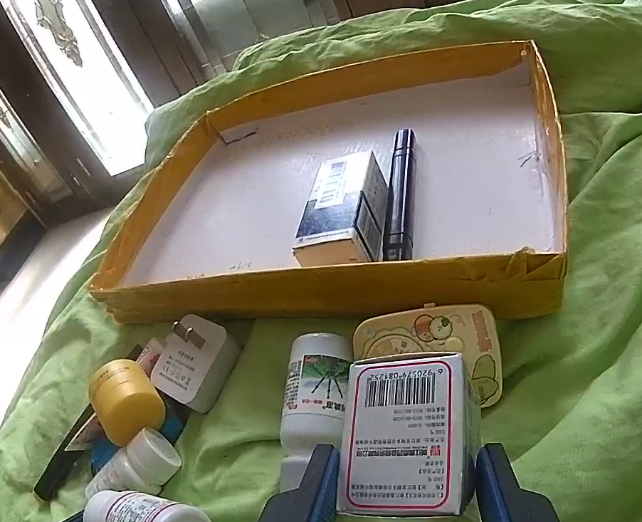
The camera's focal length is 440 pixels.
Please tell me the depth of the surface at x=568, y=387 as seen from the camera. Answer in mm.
156 mm

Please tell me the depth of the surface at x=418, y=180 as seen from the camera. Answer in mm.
274 mm

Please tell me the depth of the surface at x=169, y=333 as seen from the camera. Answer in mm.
284 mm

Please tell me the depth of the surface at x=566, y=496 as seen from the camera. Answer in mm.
114 mm

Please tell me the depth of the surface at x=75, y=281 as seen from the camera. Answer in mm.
378 mm

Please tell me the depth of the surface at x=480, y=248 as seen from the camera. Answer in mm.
218 mm

